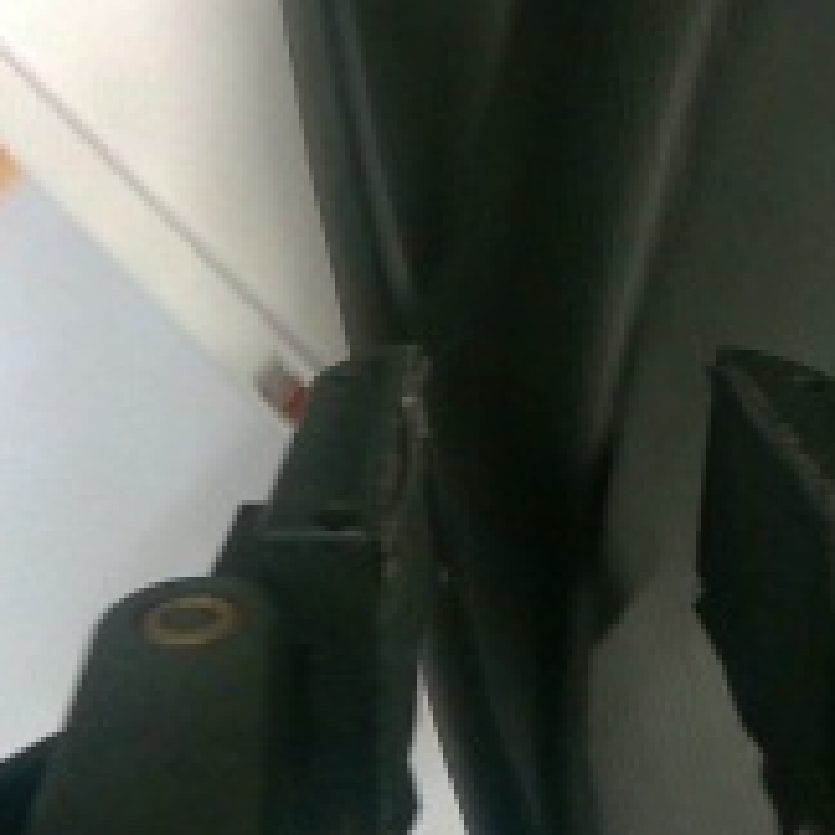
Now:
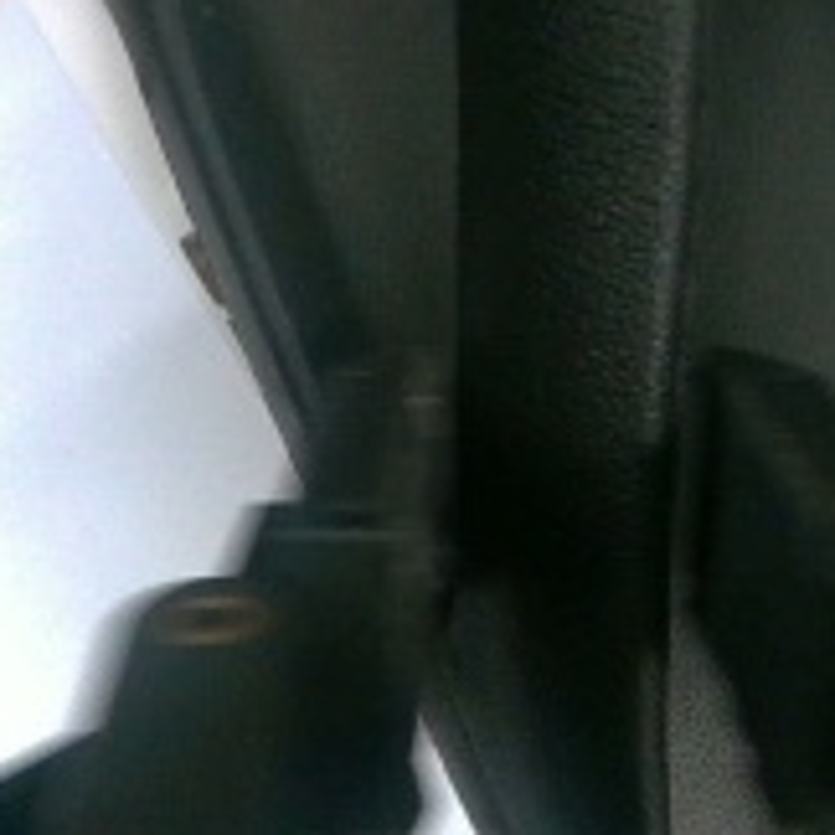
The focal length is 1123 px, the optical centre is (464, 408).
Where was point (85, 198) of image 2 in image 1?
[89, 395]
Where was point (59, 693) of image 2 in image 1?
out of view
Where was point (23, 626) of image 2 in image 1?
hidden
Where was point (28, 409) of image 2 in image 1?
[76, 612]
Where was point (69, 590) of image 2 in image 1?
hidden
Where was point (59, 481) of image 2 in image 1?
hidden
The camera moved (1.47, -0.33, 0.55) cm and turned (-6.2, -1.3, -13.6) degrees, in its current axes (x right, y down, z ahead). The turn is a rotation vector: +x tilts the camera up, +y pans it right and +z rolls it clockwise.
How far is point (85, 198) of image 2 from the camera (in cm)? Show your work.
In image 1: (89, 395)
Lens distortion: small
Without the rotation = (89, 395) rotated by (6.2, 1.3, 13.6) degrees = (141, 189)
Disparity in x = 141 - 85 = 56 px
Pixels from centre = 141 - 464 = -323 px
Depth = (focal length × move right - pixels from centre × move ahead) / disparity = (1123 × 1.47 - (-323) × 0.55) / 56 = (1650.81 - (-177.65)) / 56 = 1828.46 / 56 = 32.7 cm
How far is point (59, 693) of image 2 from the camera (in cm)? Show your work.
In image 1: out of view, so can't triangulate
Depth ≈ 32.1 cm
